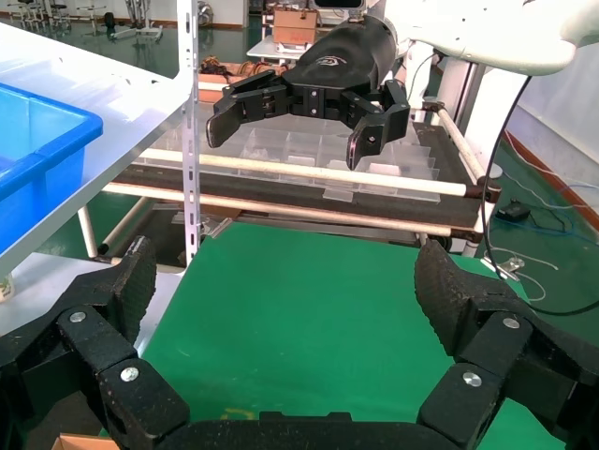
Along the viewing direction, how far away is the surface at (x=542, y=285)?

~2.25 m

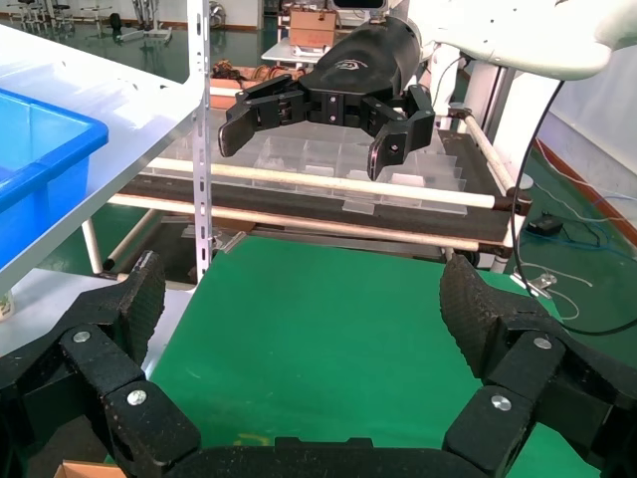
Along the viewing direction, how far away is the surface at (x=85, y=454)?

~0.53 m

